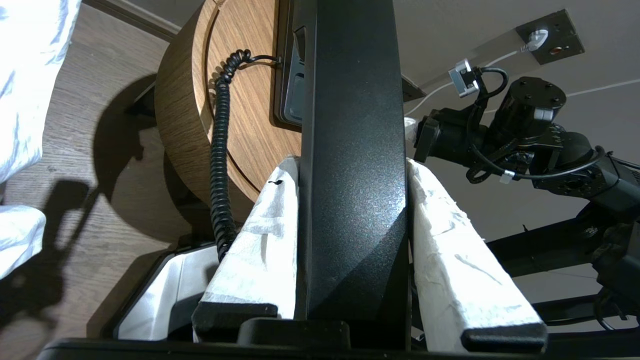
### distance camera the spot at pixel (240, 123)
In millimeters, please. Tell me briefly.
The spot at pixel (240, 123) sits 405 millimeters from the camera.

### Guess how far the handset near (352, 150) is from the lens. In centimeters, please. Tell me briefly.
The z-distance from the camera to the handset near (352, 150) is 10.4 centimeters.

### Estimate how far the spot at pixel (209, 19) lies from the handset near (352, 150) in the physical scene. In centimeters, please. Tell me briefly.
The handset near (352, 150) and the spot at pixel (209, 19) are 37.1 centimeters apart.

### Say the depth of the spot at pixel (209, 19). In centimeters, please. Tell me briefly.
The distance from the camera to the spot at pixel (209, 19) is 38.9 centimeters.

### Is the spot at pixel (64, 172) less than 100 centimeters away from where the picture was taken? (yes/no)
yes

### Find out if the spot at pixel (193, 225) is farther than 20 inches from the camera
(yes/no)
yes

